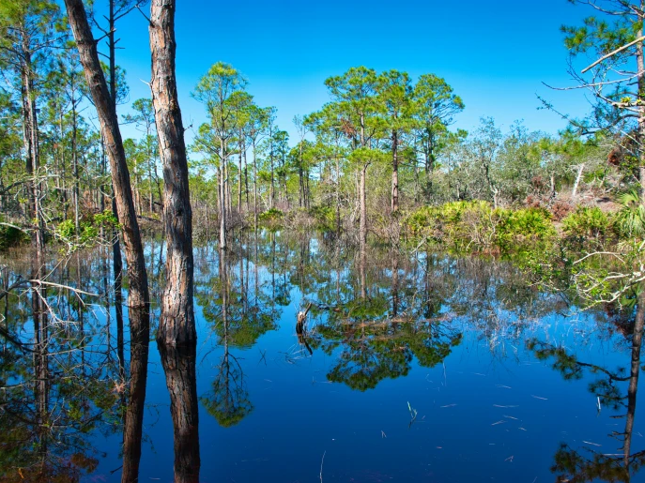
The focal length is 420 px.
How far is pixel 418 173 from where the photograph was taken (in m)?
32.3

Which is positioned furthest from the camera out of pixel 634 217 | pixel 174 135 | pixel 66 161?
pixel 66 161

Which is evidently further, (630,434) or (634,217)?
(634,217)

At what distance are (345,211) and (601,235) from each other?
13133 mm

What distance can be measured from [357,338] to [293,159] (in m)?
32.0

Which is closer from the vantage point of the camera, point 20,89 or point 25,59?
point 25,59

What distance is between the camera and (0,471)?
120 inches

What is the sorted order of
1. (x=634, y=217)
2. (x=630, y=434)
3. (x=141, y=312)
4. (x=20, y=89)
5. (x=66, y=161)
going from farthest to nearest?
1. (x=66, y=161)
2. (x=20, y=89)
3. (x=634, y=217)
4. (x=141, y=312)
5. (x=630, y=434)

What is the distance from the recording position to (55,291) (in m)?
9.53

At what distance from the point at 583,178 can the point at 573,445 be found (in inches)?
908

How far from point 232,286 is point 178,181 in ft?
16.7

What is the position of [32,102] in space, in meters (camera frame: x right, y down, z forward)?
(-8.84, -4.23, 12.80)

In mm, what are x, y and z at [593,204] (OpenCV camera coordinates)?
(11014, -1485, 17434)

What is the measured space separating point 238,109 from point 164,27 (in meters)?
11.5

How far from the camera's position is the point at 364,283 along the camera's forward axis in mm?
9995

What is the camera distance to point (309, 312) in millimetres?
7631

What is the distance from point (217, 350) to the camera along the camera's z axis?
594cm

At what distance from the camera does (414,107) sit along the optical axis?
2223 centimetres

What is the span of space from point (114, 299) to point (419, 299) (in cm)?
602

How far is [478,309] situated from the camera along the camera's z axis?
7.56 metres

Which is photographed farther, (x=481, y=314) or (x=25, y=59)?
(x=25, y=59)

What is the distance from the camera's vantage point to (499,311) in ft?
24.3

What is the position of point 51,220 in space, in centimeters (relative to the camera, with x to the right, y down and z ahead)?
(-325, -25, 503)
